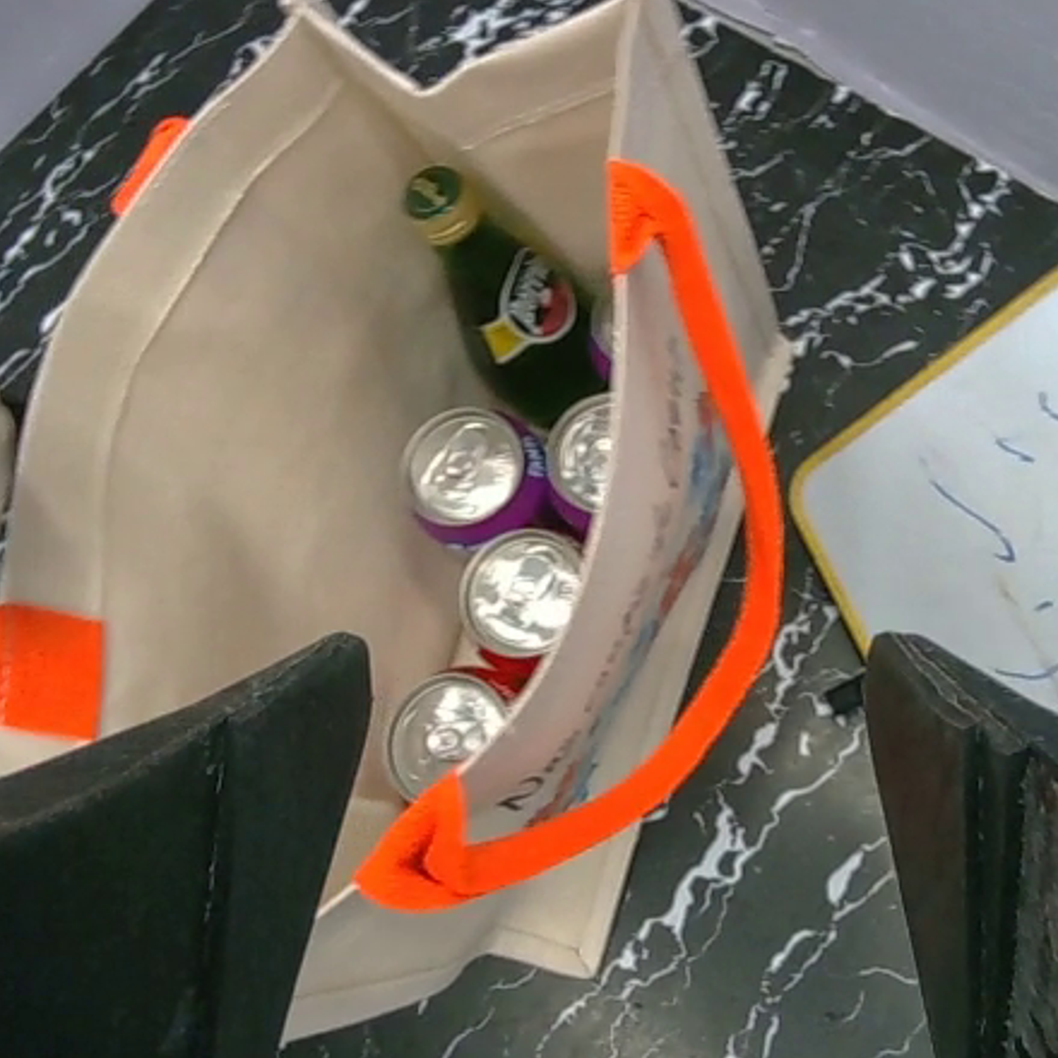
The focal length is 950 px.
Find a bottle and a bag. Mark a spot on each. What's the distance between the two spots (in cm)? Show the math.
Bottle: at (527, 316), depth ≈ 41.8 cm
Bag: at (253, 347), depth ≈ 36.5 cm
Offset in the image plane ≈ 10.2 cm
Depth offset = 41.8 - 36.5 = 5.3 cm
Total distance = √(offset in the image plane² + depth offset²) = √(10.2² + 5.3²) = 11.5 cm
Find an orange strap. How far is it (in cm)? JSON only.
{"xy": [419, 869], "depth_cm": 23.7}
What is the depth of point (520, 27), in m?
0.63
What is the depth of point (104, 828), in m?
0.07
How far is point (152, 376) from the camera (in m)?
0.32
